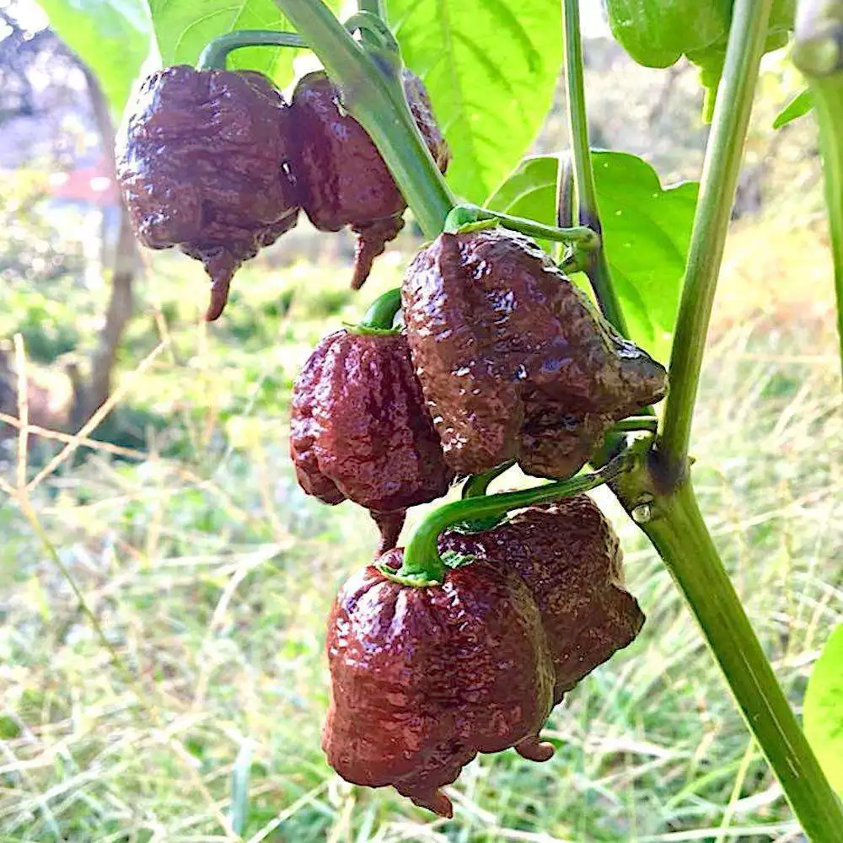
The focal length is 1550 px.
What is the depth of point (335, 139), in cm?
32.2
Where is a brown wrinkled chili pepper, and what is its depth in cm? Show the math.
Position in the image: (516, 357)
Edge pixels: (420, 253), (597, 442)
Size in the image = sqrt((597 - 420)^2 + (442 - 253)^2) = 259 px
Real size: about 4.7 cm
Depth = focal length * real size / size in the image = 1550 * 4.7 / 259 = 28.1 cm
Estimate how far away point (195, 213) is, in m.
0.324
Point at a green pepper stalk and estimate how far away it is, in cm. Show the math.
Position in the image: (487, 507)
Edge pixels: (378, 568), (629, 452)
Size in the image = sqrt((629 - 378)^2 + (568 - 452)^2) = 277 px
Real size: about 5.3 cm
Depth = focal length * real size / size in the image = 1550 * 5.3 / 277 = 29.7 cm
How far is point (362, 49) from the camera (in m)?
0.304
